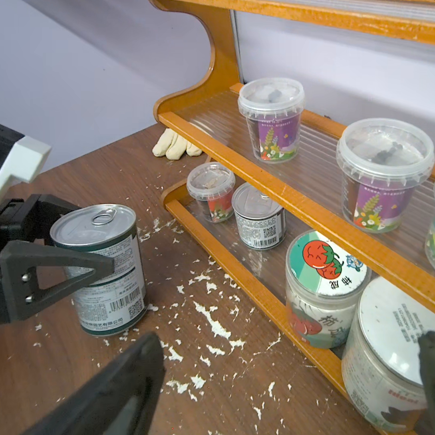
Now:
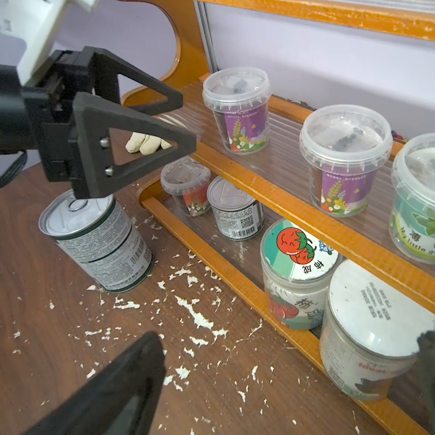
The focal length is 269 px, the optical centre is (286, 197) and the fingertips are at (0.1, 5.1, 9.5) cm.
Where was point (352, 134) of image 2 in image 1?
[392, 148]
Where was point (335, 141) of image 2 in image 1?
[374, 154]
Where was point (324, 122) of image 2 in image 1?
[361, 135]
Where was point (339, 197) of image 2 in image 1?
[375, 212]
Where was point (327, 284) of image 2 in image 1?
[355, 302]
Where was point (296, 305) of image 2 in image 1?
[320, 322]
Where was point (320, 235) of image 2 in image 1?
[352, 249]
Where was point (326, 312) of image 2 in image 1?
[352, 332]
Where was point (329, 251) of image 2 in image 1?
[357, 267]
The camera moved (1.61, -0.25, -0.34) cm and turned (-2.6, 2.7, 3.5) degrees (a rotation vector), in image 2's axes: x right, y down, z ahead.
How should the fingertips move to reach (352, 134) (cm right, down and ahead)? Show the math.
In image 1: (392, 148)
Lens distortion: small
Without the rotation = (392, 148) rotated by (2.6, -2.7, -3.5) degrees = (375, 130)
Shift in x = 375 − 352 = 23 px
Pixels from centre = 375 − 286 = 89 px
Depth = (focal length × move right − pixels from centre × move ahead) / shift = (269 × 1.61 − 89 × (-0.34)) / 23 = (433.09 − (-30.26)) / 23 = 463.35 / 23 = 20.1 cm
Right of the camera ≈ 4.9 cm
Down from the camera ≈ -4.4 cm
From the fingertips = (right, down, depth) − fingertips = (4.9, -4.4, 20.1) − (0.1, 5.1, 9.5) = (4.8, -9.5, 10.6) cm
Between the fingers? no
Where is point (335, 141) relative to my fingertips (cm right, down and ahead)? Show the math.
In image 1: (374, 154)
Lens distortion: small
Without the rotation = (374, 154) rotated by (2.6, -2.7, -3.5) degrees = (358, 137)
Shift in x = 358 − 335 = 23 px
Pixels from centre = 358 − 286 = 72 px
Depth = (focal length × move right − pixels from centre × move ahead) / shift = (269 × 1.61 − 72 × (-0.34)) / 23 = (433.09 − (-24.48)) / 23 = 457.57 / 23 = 19.9 cm
Right of the camera ≈ 3.6 cm
Down from the camera ≈ -3.9 cm
From the fingertips = (right, down, depth) − fingertips = (3.6, -3.9, 19.9) − (0.1, 5.1, 9.5) = (3.5, -9.0, 10.4) cm
Between the fingers? no
